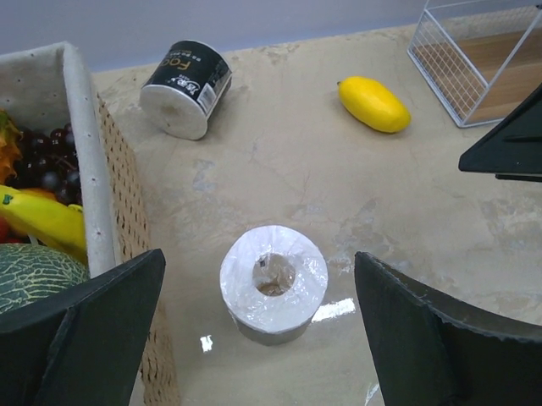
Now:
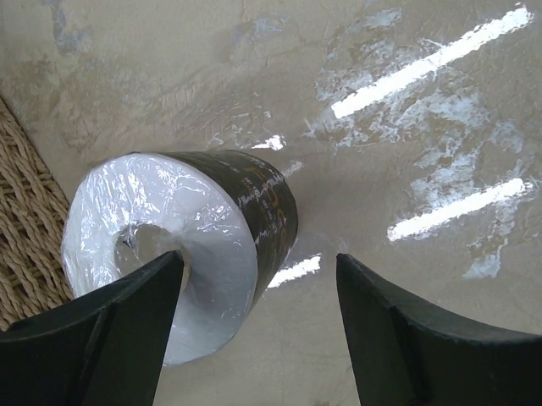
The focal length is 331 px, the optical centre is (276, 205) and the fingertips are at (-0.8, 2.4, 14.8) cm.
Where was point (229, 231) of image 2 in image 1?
[320, 263]
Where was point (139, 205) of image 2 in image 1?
[277, 243]
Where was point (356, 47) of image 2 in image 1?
[354, 228]
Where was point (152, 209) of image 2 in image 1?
[284, 245]
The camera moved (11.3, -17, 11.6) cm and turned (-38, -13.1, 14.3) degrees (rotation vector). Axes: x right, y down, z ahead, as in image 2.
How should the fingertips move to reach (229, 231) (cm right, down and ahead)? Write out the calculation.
Match in image 1: (320, 263)
Lens distortion: small
Corrected for the turn = (320, 263) rotated by (38, 13.1, -14.3) degrees = (399, -2)
Shift in y = -2 - 231 = -233 px
Pixels from centre = -2 - 205 = -207 px
Depth = (focal length × move down - pixels from centre × move ahead) / shift = (331 × (-17) - (-207) × 11.6) / (-233) = (-5627 - (-2401.2)) / (-233) = -3225.8 / (-233) = 13.8 cm
Right of the camera = (x - centre x) × depth / focal length = (229 - 276) × 13.8 / 331 = -2.0 cm
Down from the camera = (y - centre y) × depth / focal length = (231 - 205) × 13.8 / 331 = 1.1 cm
From the fingertips = (right, down, depth) - fingertips = (-2.0, 1.1, 13.8) - (-0.8, 2.4, 14.8) = (-1.2, -1.3, -1.0) cm
Between the fingers? maybe
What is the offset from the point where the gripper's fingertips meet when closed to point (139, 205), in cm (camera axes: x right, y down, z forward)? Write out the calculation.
Match in image 1: (277, 243)
Lens distortion: small
Corrected for the turn = (277, 243) rotated by (38, 13.1, -14.3) degrees = (342, -12)
Shift in y = -12 - 205 = -217 px
Pixels from centre = -12 - 205 = -217 px
Depth = (focal length × move down - pixels from centre × move ahead) / shift = (331 × (-17) - (-217) × 11.6) / (-217) = (-5627 - (-2517.2)) / (-217) = -3109.8 / (-217) = 14.3 cm
Right of the camera = (x - centre x) × depth / focal length = (139 - 276) × 14.3 / 331 = -5.9 cm
Down from the camera = (y - centre y) × depth / focal length = (205 - 205) × 14.3 / 331 = 0.0 cm
From the fingertips = (right, down, depth) - fingertips = (-5.9, 0.0, 14.3) - (-0.8, 2.4, 14.8) = (-5.1, -2.4, -0.5) cm
Between the fingers? no
